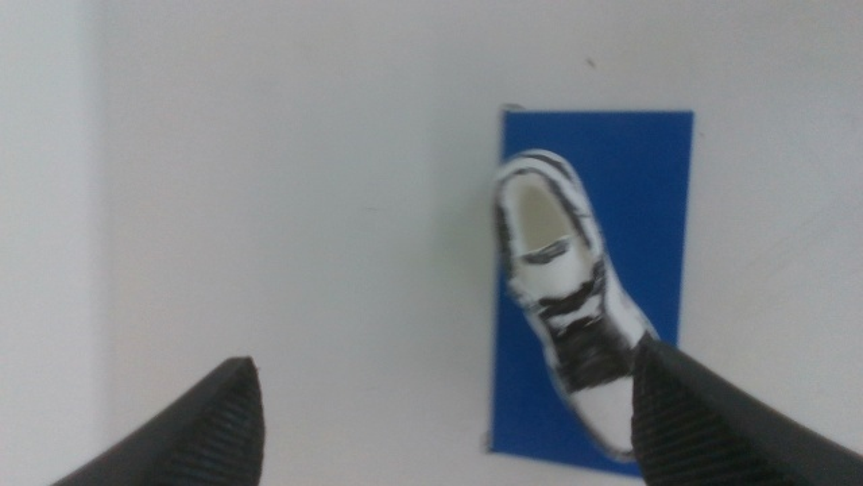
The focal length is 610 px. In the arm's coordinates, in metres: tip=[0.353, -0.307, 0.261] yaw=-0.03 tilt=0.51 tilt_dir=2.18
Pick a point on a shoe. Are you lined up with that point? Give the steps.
Shoe: at (567, 289)
Spot straight below the gripper: (562, 318)
Gap right in the image ≈ 0.004 m
Gap up in the image ≈ 0.014 m
Image right, in the arm's axes = (cos(yaw), sin(yaw)) = (cos(-0.03), sin(-0.03)) = (1.000, -0.030)
Image up, in the arm's axes = (-sin(yaw), cos(yaw)) = (0.030, 1.000)
Move = gap right × image right + gap up × image up = 0.004 × (1.000, -0.030) + 0.014 × (0.030, 1.000) = (0.004, 0.014) m
New position = tip + move = (0.353, -0.307) + (0.004, 0.014) = (0.357, -0.293) m
Length of the move = √(0.004² + 0.014²) = 0.015 m
Lined up (within 0.02 m)? 0.015 < 0.02, so yes
